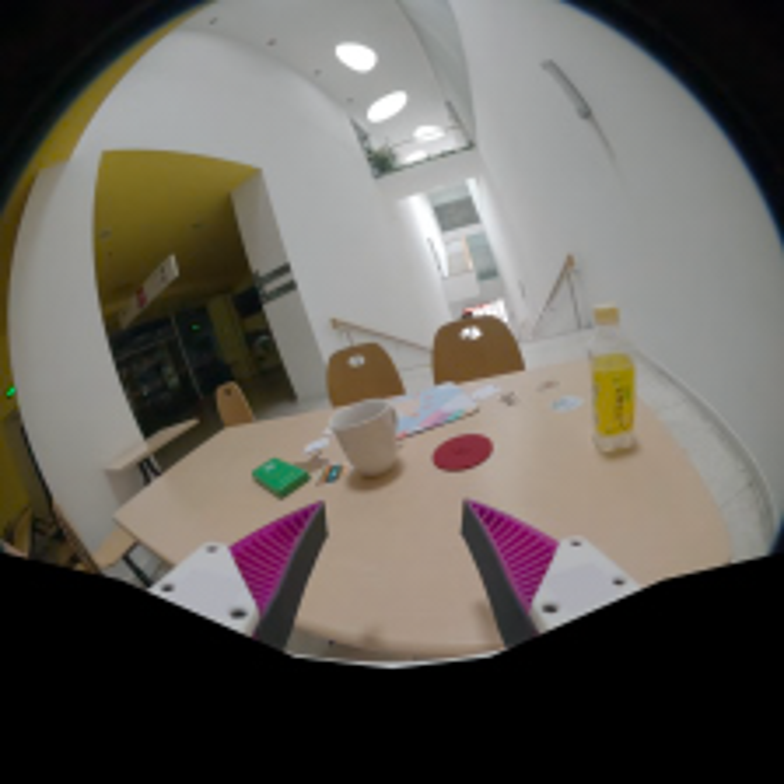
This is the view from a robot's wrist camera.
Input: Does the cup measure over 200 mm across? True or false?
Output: False
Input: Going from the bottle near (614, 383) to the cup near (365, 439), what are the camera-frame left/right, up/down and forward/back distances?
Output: Left: 279 mm, down: 75 mm and forward: 146 mm
